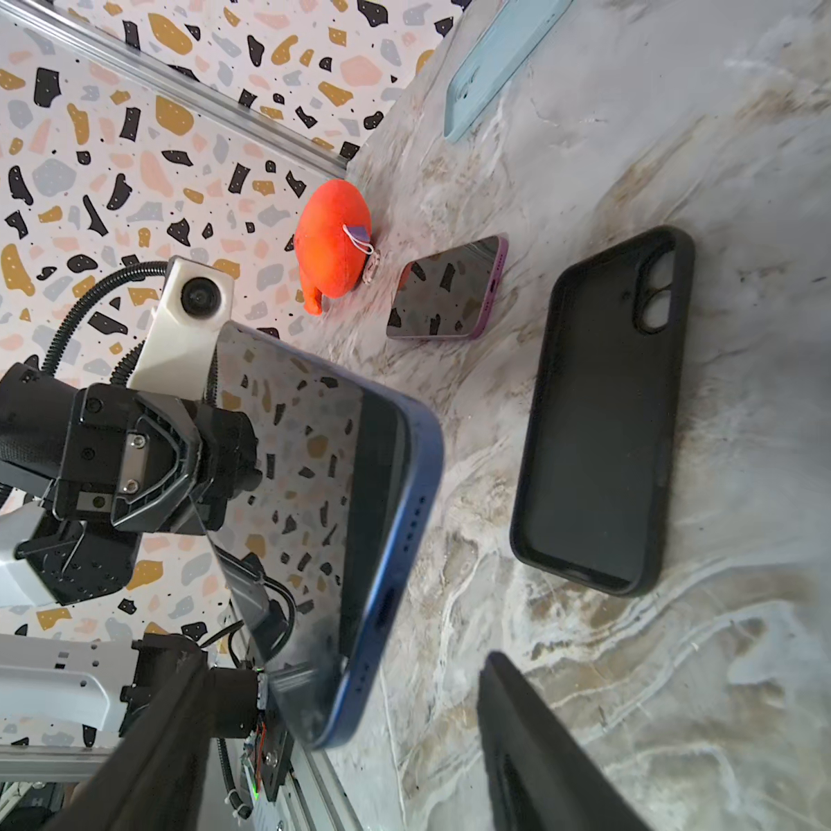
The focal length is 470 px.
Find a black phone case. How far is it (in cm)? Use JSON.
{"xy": [597, 460], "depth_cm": 21.7}
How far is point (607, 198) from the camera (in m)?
0.254
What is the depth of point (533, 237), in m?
0.303
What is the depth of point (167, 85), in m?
0.770
